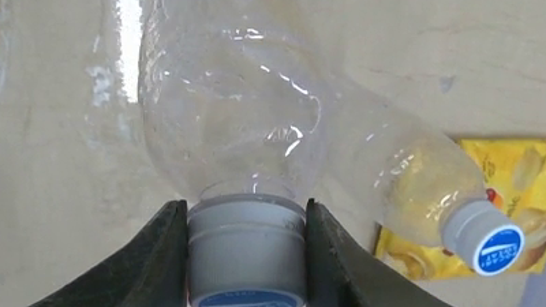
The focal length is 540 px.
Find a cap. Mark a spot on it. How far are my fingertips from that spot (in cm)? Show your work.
Where the fingertips would meet: at (247, 205), depth ≈ 14.9 cm
Cap: at (479, 234), depth ≈ 25.3 cm
Ahead = object depth − fingertip depth = 25.3 − 14.9 = 10.4 cm
Right of the fingertips ≈ 10.9 cm
Down from the fingertips ≈ 2.6 cm
Straight-line distance = √(ahead² + right² + down²) = √(10.4² + 10.9² + 2.6²) = 15.3 cm
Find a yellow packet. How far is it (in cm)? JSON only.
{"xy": [534, 176], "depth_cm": 54.0}
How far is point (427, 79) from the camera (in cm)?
46.6
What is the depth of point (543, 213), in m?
0.565
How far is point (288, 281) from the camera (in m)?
0.120
